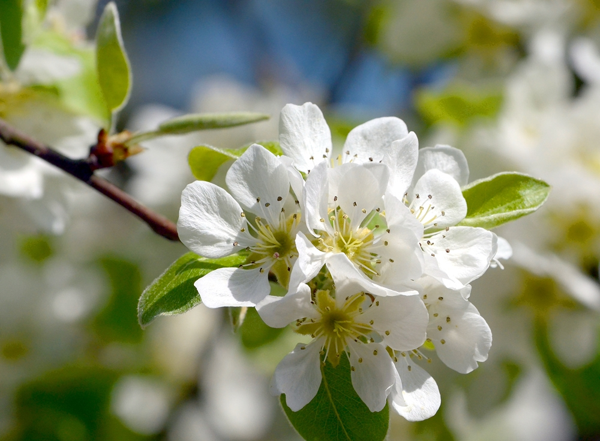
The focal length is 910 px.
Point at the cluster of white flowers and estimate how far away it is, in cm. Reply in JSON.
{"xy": [350, 256], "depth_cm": 16.2}
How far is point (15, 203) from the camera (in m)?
0.225
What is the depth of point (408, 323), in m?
0.153
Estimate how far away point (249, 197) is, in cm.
16.4
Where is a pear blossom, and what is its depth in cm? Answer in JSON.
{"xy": [344, 334], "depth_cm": 16.3}
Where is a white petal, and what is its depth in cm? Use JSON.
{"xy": [357, 279], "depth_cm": 14.9}
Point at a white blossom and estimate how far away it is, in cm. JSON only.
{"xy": [236, 223], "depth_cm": 16.5}
